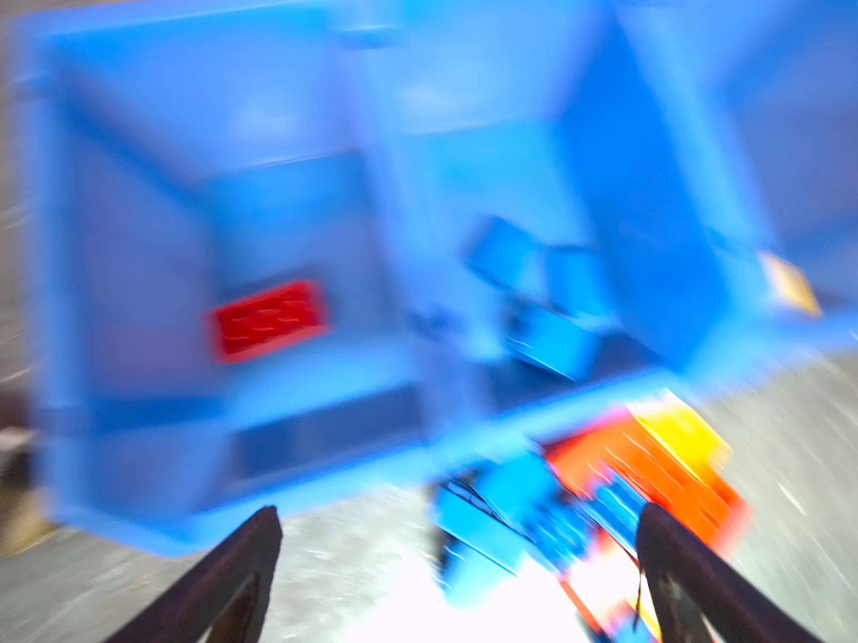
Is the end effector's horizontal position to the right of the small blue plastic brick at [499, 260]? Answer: no
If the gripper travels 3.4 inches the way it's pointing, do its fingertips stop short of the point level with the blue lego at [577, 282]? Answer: yes
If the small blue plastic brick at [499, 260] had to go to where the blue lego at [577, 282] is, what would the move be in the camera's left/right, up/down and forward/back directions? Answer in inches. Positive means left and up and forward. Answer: [-2.3, -0.6, 0.1]
